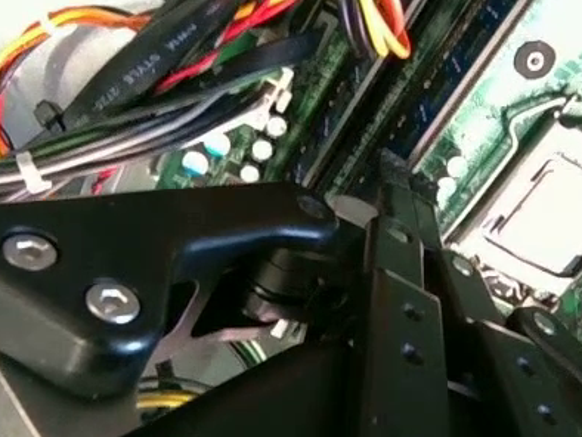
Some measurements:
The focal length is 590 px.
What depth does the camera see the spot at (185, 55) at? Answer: 11.2 cm
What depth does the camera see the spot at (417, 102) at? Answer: 16.4 cm
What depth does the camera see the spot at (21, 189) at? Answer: 12.2 cm
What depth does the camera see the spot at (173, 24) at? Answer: 10.5 cm
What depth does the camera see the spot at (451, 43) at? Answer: 15.7 cm
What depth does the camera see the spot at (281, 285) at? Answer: 11.0 cm
